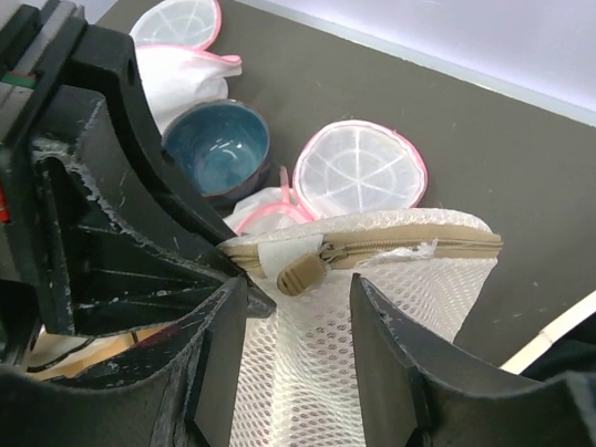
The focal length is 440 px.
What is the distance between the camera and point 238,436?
8.04 inches

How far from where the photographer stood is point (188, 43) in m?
0.687

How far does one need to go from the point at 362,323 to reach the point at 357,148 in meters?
0.463

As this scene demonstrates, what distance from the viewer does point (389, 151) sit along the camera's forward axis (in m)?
0.551

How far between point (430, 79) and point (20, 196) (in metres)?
0.591

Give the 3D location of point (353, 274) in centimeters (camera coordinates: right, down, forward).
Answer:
(2.0, 1.8, 15.2)

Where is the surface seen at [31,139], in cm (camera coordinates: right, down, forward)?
(-5.7, -1.8, 9.4)

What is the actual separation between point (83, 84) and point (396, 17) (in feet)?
1.917

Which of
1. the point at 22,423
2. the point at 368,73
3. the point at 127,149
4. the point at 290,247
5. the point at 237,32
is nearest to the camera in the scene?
the point at 22,423

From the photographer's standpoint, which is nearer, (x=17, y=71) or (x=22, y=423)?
(x=22, y=423)

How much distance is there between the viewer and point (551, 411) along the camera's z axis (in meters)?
0.034

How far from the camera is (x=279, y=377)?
0.639ft

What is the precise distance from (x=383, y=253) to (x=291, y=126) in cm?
46.6

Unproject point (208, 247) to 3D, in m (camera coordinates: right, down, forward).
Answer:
(-0.032, 0.009, 0.158)

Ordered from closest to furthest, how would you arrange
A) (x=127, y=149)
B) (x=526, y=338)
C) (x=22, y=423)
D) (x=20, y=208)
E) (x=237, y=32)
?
1. (x=22, y=423)
2. (x=20, y=208)
3. (x=127, y=149)
4. (x=526, y=338)
5. (x=237, y=32)

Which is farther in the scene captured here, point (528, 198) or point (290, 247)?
point (528, 198)

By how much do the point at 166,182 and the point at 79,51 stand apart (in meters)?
0.046

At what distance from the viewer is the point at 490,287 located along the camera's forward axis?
468mm

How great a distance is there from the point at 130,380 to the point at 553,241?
0.516m

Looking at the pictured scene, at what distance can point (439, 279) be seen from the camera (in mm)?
173

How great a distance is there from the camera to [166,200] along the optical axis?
0.484 ft

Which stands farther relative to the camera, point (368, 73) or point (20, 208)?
point (368, 73)

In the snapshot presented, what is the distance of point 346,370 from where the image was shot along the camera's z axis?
0.179 metres
